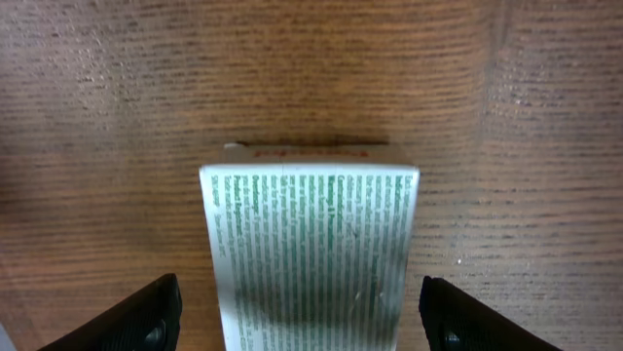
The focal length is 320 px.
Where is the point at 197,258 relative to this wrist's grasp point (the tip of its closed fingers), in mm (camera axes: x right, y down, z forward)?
(-40, -5, 18)

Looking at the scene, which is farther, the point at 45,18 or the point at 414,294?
the point at 414,294

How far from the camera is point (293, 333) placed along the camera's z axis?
3.49 inches

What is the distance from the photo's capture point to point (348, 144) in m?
0.097

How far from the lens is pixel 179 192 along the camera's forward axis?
0.104 metres

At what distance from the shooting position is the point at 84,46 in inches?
3.51

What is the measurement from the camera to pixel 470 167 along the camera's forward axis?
9.9cm

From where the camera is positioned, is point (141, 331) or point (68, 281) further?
point (68, 281)

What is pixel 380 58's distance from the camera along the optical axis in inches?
3.50

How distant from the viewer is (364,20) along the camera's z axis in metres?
0.086

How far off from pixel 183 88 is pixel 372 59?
0.182ft

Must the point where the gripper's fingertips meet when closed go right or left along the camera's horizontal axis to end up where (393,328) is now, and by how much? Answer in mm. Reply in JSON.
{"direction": "right", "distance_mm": 24}

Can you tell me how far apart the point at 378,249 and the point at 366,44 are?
5.5 cm

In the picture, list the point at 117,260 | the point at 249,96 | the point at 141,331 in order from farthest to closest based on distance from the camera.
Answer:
the point at 117,260, the point at 249,96, the point at 141,331

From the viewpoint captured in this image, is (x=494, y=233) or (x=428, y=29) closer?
(x=428, y=29)

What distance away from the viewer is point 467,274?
0.113 metres

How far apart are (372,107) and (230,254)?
5.7 cm

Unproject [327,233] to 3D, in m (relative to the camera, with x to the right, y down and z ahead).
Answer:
(0.005, 0.014, 0.077)

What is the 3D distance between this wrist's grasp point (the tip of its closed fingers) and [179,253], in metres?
0.049

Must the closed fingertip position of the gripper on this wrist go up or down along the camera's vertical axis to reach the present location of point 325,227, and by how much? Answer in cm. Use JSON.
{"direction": "up", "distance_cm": 2.2}

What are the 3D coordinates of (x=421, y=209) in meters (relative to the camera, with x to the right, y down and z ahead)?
(0.037, 0.012, 0.105)

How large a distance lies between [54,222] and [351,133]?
106mm

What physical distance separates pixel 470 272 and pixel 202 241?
0.096m

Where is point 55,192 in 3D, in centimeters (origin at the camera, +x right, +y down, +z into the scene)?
(-8.4, 0.6, 10.5)

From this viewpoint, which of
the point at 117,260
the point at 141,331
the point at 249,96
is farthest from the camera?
the point at 117,260

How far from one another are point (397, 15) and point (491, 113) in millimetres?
40

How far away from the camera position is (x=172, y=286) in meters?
0.089
